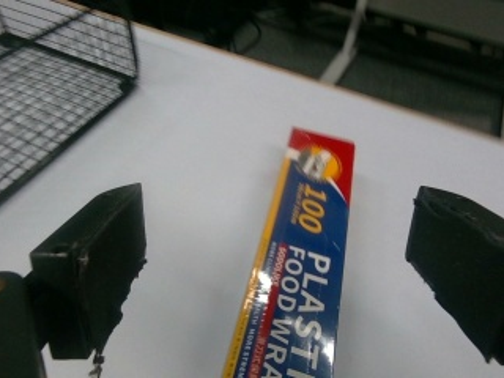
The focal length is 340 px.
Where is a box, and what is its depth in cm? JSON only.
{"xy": [282, 342], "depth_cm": 17.4}
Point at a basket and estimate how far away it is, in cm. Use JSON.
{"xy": [22, 65], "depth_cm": 39.0}
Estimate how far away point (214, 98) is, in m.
0.385
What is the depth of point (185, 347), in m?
0.220
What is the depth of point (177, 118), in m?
0.358
